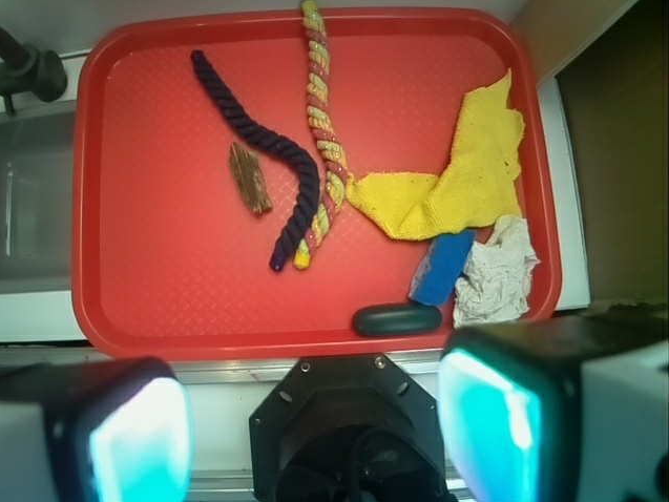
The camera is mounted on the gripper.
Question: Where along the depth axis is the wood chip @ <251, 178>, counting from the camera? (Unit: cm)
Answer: around 28.5 cm

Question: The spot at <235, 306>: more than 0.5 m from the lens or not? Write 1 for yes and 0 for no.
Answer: 0

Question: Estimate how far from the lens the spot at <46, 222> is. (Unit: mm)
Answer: around 279 mm

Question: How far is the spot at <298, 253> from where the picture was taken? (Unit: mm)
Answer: around 282 mm

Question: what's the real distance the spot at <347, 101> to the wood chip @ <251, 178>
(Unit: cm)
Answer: around 10.9 cm

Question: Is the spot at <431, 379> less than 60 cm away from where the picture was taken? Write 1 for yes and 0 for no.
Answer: 1

